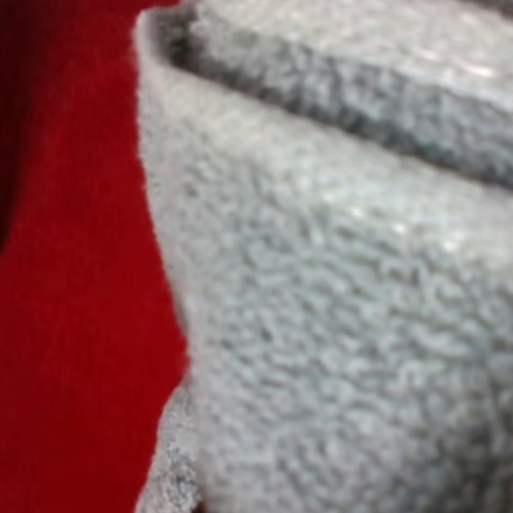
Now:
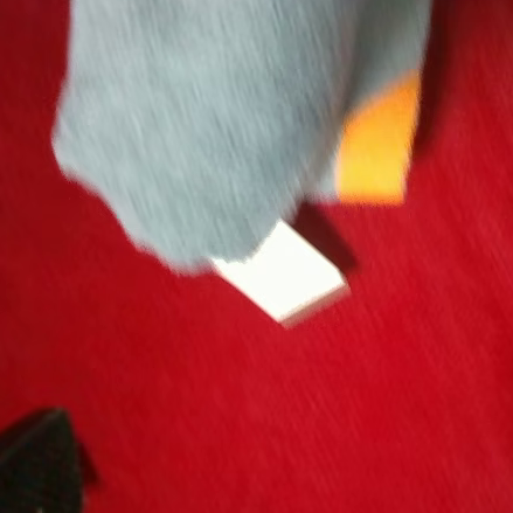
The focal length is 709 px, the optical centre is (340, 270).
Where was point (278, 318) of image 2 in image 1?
out of view
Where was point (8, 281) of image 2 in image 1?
out of view
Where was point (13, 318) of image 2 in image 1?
out of view
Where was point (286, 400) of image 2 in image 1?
out of view
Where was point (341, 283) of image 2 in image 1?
out of view
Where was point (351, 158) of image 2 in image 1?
out of view
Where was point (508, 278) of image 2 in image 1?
out of view
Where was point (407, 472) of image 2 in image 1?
out of view
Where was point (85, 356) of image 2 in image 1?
out of view
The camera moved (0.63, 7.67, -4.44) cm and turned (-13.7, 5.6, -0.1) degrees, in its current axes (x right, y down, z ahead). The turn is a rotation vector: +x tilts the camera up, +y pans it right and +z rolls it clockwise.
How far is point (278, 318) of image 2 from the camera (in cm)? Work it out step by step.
Match in image 1: out of view, so can't triangulate
Estimated depth ≈ 30.0 cm
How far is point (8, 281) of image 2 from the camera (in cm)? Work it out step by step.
Match in image 1: out of view, so can't triangulate
Estimated depth ≈ 31.7 cm
